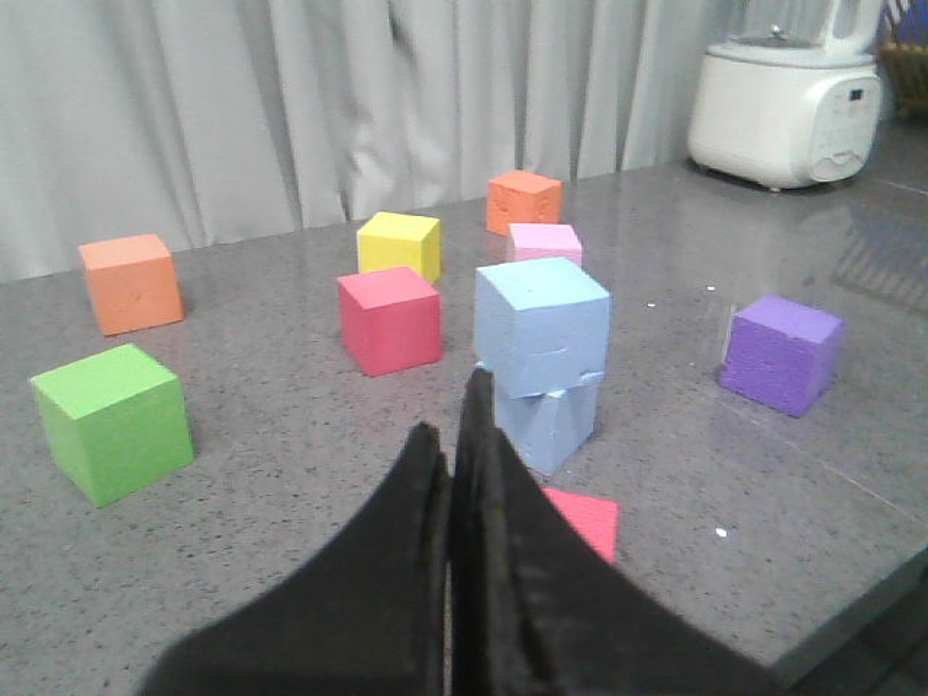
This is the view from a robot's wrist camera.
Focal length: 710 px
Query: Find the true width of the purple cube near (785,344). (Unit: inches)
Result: around 3.1 inches
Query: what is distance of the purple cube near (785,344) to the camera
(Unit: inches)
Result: around 19.5 inches
